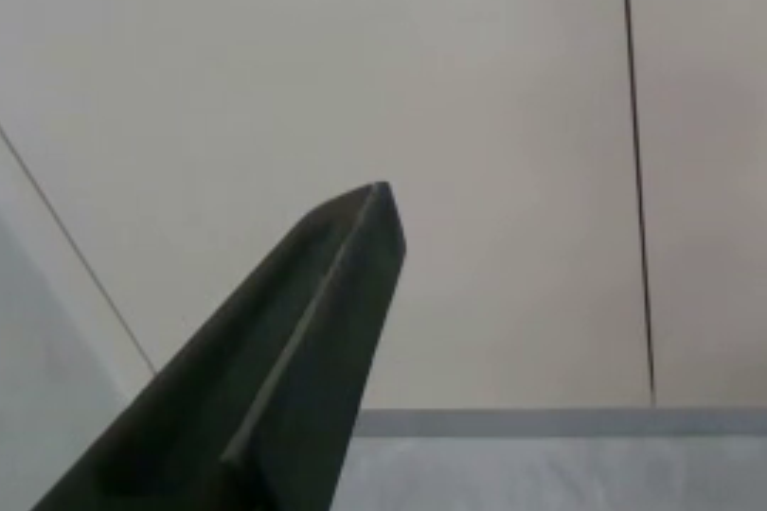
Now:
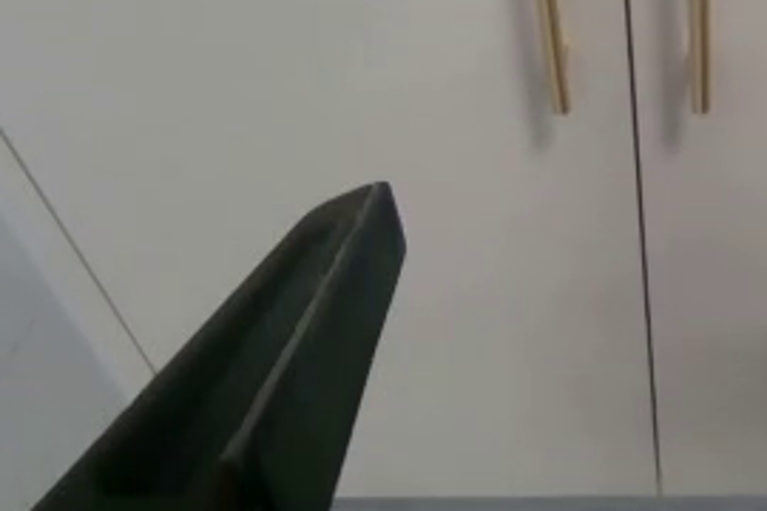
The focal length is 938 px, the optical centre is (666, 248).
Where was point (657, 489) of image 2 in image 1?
[651, 401]
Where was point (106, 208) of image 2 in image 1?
[3, 28]
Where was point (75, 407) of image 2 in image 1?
out of view
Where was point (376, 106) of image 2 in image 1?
out of view
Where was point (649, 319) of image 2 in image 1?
[639, 179]
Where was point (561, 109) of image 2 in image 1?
out of view
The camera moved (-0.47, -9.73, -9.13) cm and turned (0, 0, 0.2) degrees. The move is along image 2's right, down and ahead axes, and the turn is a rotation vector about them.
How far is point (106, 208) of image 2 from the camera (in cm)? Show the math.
Match in image 1: (3, 28)
Lens distortion: small
Corrected for the turn = (3, 28) rotated by (0, 0, -0.2) degrees = (2, 30)
Disparity in y = 30 - 208 = -178 px
Pixels from centre = 30 - 248 = -218 px
Depth = (focal length * move down - pixels from centre * move ahead) / disparity = (938 * (-9.73) - (-218) * (-9.13)) / (-178) = (-9126.74 - 1990.34) / (-178) = -11117.08 / (-178) = 62.5 cm
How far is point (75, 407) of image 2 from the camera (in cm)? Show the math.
Match in image 1: out of view, so can't triangulate
Depth by eye ≈ 70.2 cm
